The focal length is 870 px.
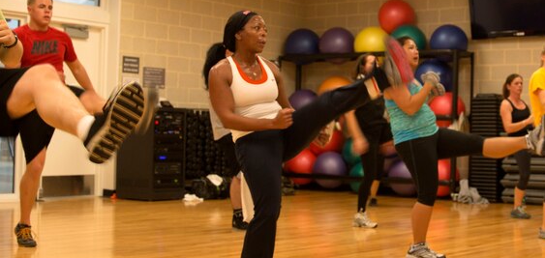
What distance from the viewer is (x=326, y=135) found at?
4.72 m

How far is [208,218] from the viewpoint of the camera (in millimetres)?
8272

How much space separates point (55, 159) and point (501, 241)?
592 centimetres

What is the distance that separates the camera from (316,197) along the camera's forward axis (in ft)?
36.9

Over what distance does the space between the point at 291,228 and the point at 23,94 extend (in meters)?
4.78

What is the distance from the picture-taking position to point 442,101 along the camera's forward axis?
11.1 meters

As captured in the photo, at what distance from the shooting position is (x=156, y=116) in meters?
10.3

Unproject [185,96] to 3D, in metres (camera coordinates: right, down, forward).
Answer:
(-1.17, -0.45, 11.84)

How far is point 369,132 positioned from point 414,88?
3.11 metres

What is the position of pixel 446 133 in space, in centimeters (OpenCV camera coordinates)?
(103, 3, 511)

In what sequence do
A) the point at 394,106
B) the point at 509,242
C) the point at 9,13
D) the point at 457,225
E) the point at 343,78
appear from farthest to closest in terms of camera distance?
1. the point at 343,78
2. the point at 9,13
3. the point at 457,225
4. the point at 509,242
5. the point at 394,106

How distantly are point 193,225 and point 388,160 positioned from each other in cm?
433

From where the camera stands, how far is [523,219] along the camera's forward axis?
8652 millimetres

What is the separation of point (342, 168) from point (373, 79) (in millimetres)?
7595

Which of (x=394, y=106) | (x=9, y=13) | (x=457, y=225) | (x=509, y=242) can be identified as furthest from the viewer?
(x=9, y=13)

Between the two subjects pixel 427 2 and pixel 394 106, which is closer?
pixel 394 106

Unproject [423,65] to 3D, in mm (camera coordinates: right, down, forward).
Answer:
(2022, -856, 11538)

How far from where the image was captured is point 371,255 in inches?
231

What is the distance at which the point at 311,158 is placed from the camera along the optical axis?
1201 centimetres

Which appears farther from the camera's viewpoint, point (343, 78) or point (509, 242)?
point (343, 78)

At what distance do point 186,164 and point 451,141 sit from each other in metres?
6.04

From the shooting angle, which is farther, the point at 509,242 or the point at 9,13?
the point at 9,13

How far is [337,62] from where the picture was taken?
42.2ft
